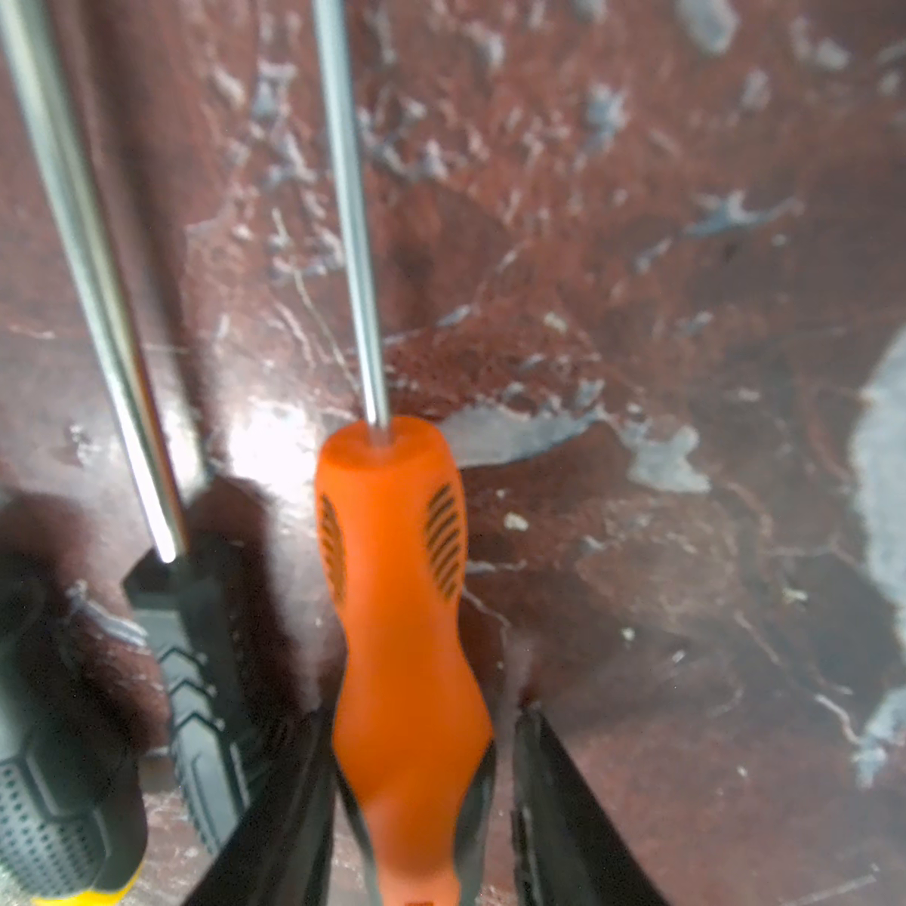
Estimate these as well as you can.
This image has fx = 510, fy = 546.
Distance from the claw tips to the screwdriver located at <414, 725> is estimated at 29mm.
